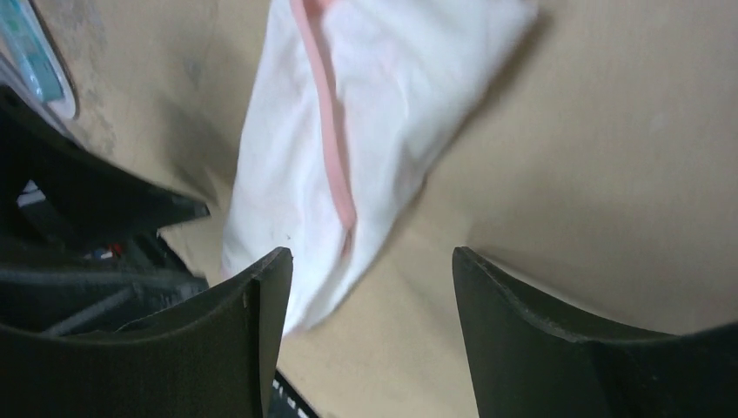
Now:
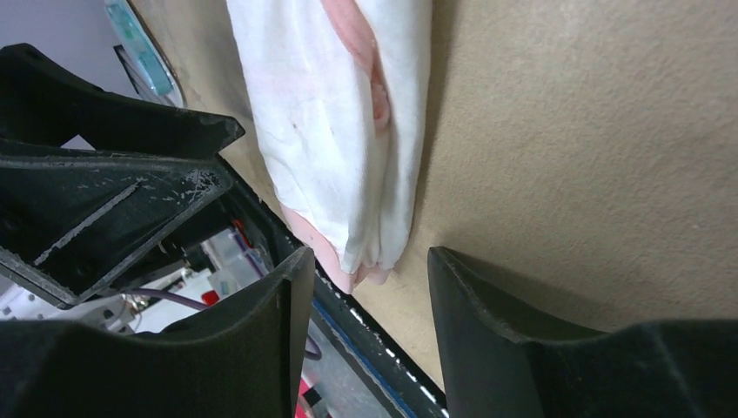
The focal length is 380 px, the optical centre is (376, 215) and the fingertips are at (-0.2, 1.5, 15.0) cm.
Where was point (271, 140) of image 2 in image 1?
[243, 236]
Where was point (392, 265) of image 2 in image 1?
[310, 326]
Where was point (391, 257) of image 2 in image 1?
[313, 321]
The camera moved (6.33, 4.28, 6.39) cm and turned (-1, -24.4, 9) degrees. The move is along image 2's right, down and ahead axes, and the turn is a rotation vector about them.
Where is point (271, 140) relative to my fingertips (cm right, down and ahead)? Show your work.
Same point in image 1: (243, 236)
Lens distortion: small
Corrected for the turn = (243, 236) rotated by (1, 24.4, -9) degrees = (414, 235)
Disparity in x = 414 − 271 = 143 px
Pixels from centre = 414 − 376 = 38 px
Depth = (focal length × move right − pixels from centre × move ahead) ÷ disparity = (380 × 6.33 − 38 × 6.39) ÷ 143 = (2405.4 − 242.82) ÷ 143 = 2162.58 ÷ 143 = 15.1 cm
Right of the camera = (x − centre x) × depth ÷ focal length = (271 − 376) × 15.1 ÷ 380 = -4.2 cm
Down from the camera = (y − centre y) × depth ÷ focal length = (140 − 215) × 15.1 ÷ 380 = -3.0 cm
From the fingertips = (right, down, depth) − fingertips = (-4.2, -3.0, 15.1) − (-0.2, 1.5, 15.0) = (-4.0, -4.5, 0.1) cm
Between the fingers? no
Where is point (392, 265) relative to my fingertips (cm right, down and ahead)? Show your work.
Same point in image 1: (310, 326)
Lens distortion: small
Corrected for the turn = (310, 326) rotated by (1, 24.4, -9) degrees = (492, 318)
Disparity in x = 492 − 392 = 100 px
Pixels from centre = 492 − 376 = 116 px
Depth = (focal length × move right − pixels from centre × move ahead) ÷ disparity = (380 × 6.33 − 116 × 6.39) ÷ 100 = (2405.4 − 741.24) ÷ 100 = 1664.16 ÷ 100 = 16.6 cm
Right of the camera = (x − centre x) × depth ÷ focal length = (392 − 376) × 16.6 ÷ 380 = 0.7 cm
Down from the camera = (y − centre y) × depth ÷ focal length = (265 − 215) × 16.6 ÷ 380 = 2.2 cm
From the fingertips = (right, down, depth) − fingertips = (0.7, 2.2, 16.6) − (-0.2, 1.5, 15.0) = (0.9, 0.7, 1.6) cm
Between the fingers? maybe
